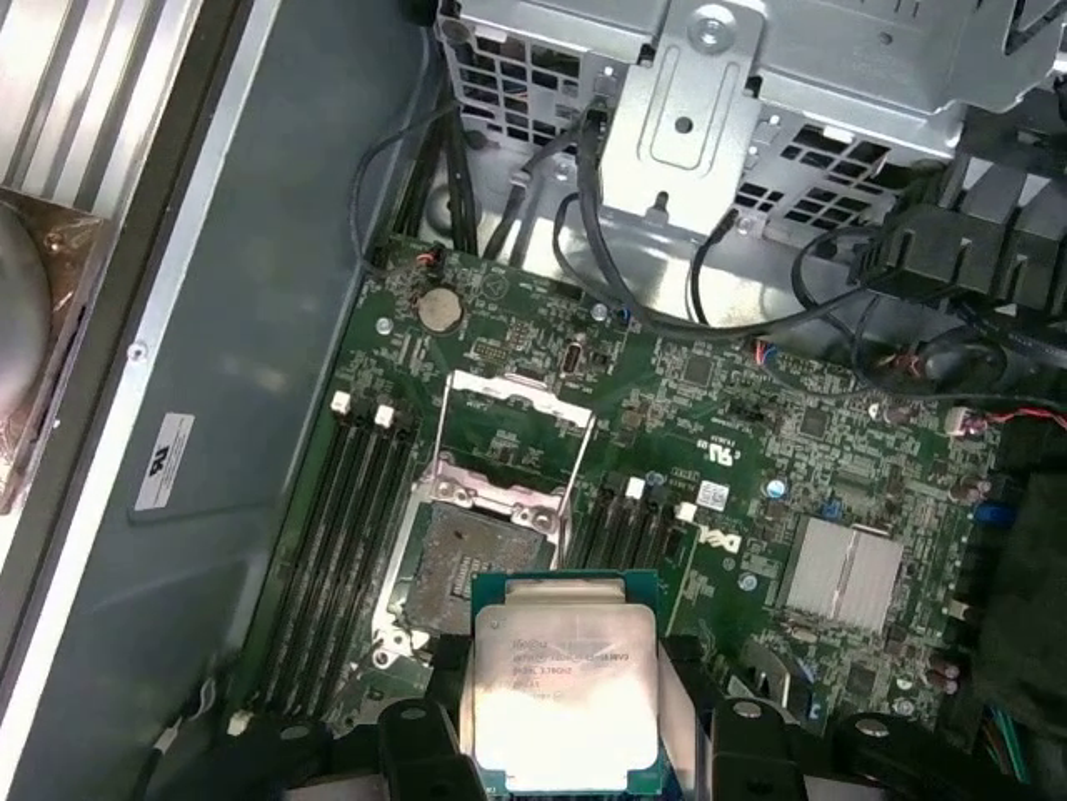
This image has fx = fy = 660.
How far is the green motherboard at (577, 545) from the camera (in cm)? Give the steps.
True span ≈ 30.0 cm
Edges: (303, 467), (936, 649)
Span in pixels = √((936 − 303)² + (649 − 467)²) = 659 px
Distance from the camera = focal length × true span / span in pixels = 660 × 30.0 / 659 = 30.0 cm
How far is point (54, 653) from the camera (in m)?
0.157
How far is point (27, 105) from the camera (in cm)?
34.8
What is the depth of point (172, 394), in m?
0.191
